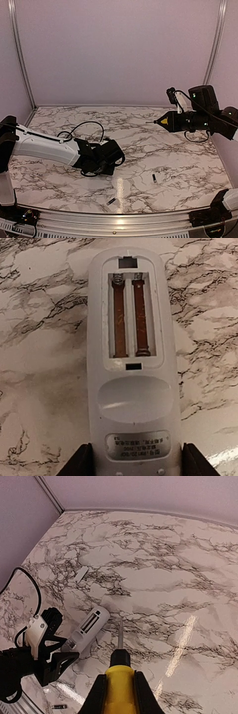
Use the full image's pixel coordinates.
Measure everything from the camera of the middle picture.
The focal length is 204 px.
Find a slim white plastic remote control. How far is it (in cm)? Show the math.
Pixel: (132, 351)
Opposite edges: (87, 371), (176, 366)
Size in the image = sqrt((176 - 87)^2 + (371 - 366)^2) = 89 px
Real size: about 4.2 cm
Distance from the camera = focal length * real size / size in the image = 204 * 4.2 / 89 = 9.6 cm
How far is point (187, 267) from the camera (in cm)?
15.9
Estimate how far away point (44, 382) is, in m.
0.139
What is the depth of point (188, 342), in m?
0.146
